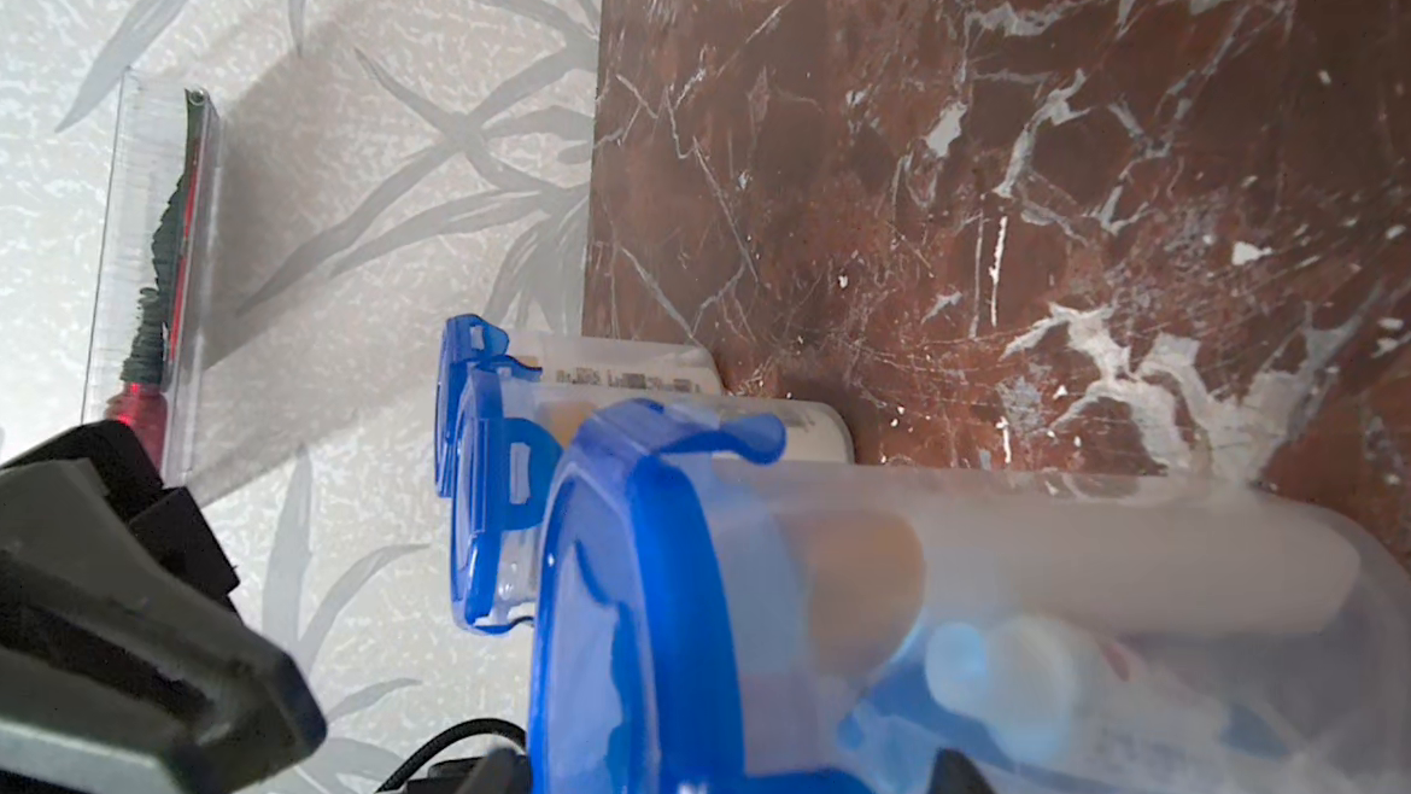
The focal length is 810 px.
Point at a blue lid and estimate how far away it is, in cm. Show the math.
Pixel: (490, 430)
Opposite edges: (490, 633), (510, 413)
Span in pixels = √((510 − 490)² + (633 − 413)²) = 221 px
Actual span ≈ 6.8 cm
Distance = focal length × actual span ÷ span in pixels = 810 × 6.8 ÷ 221 = 24.9 cm
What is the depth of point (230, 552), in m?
0.743
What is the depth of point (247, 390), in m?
0.746
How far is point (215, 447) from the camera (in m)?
0.736
